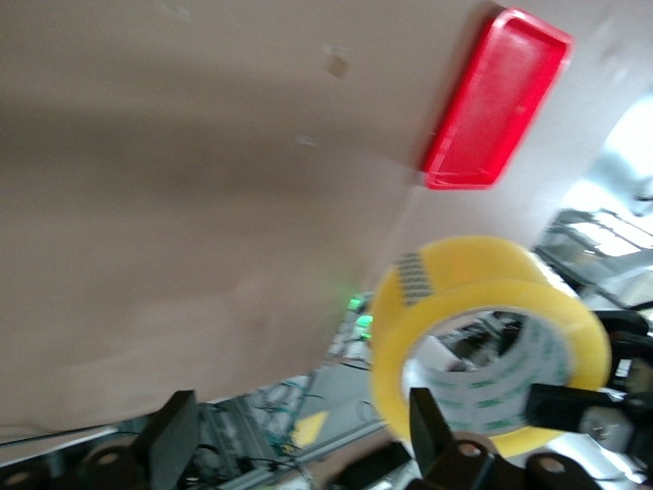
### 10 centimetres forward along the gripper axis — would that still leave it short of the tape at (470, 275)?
no

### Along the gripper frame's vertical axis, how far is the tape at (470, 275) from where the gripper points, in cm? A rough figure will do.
up: 4

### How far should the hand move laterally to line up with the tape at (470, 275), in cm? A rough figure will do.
right: 9

